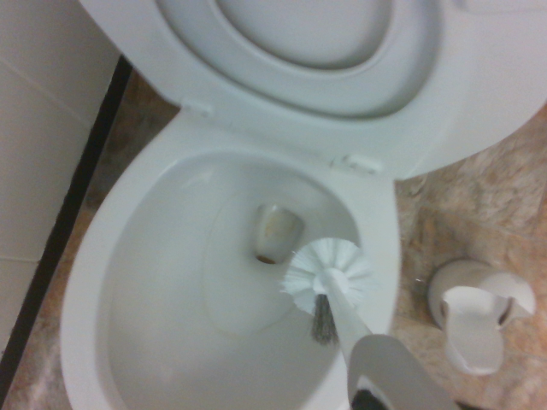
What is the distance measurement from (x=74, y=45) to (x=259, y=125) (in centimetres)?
43.9

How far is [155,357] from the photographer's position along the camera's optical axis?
2.127 ft

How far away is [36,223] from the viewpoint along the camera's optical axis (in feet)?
2.804

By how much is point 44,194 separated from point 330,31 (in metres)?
0.629

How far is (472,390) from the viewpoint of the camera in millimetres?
878

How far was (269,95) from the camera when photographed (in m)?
0.480

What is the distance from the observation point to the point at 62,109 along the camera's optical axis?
2.715 ft

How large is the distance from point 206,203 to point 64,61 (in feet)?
1.058

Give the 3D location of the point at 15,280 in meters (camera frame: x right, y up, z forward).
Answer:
(-0.420, -0.132, 0.847)

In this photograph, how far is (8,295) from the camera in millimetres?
839

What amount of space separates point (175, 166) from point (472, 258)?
57.3 centimetres

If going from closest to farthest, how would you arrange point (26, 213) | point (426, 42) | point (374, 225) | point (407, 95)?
point (426, 42) < point (407, 95) < point (374, 225) < point (26, 213)

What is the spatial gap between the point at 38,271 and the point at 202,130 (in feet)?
1.674

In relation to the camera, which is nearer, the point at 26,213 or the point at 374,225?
the point at 374,225

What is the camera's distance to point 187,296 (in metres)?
0.717

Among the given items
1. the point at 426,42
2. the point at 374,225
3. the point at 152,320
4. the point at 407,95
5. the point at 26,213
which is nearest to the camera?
the point at 426,42

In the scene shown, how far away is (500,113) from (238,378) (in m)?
0.458

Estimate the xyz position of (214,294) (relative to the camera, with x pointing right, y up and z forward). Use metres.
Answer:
(-0.087, -0.136, 0.742)

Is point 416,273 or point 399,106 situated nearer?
point 399,106

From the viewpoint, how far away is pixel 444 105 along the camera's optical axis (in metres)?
0.397

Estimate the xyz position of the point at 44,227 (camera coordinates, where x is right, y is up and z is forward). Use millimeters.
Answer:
(-392, -48, 885)

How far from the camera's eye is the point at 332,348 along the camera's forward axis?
1.880 feet
